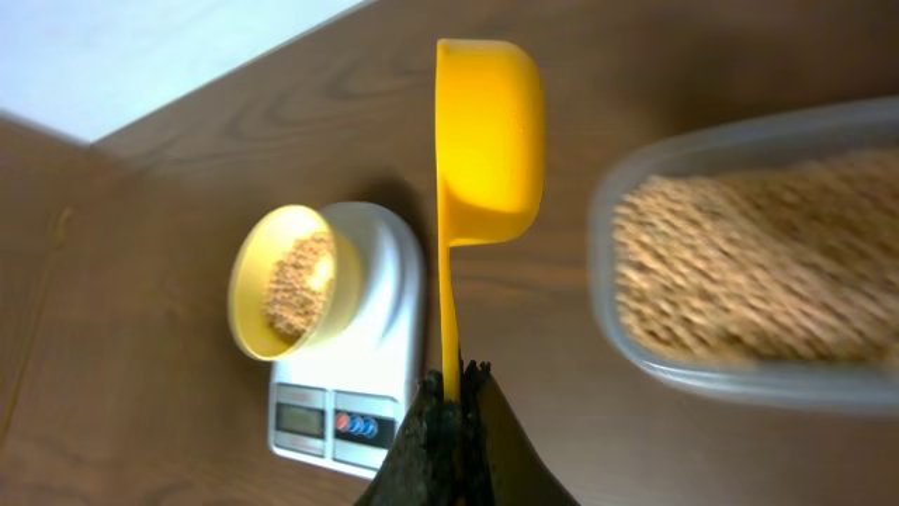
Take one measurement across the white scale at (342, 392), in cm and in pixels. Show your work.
True size ≈ 21.4 cm
Opposite edges: (318, 464), (394, 214)
Size in the image = √((394 − 318)² + (464 − 214)²) = 261 px
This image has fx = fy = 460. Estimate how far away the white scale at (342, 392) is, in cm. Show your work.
Distance from the camera = focal length × true size ÷ size in the image = 460 × 21.4 ÷ 261 = 37.7 cm
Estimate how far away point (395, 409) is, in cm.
33.6
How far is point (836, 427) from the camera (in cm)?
22.1
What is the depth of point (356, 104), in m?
0.480
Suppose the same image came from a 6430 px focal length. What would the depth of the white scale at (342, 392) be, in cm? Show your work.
Distance from the camera = focal length × true size ÷ size in the image = 6430 × 21.4 ÷ 261 = 527.2 cm
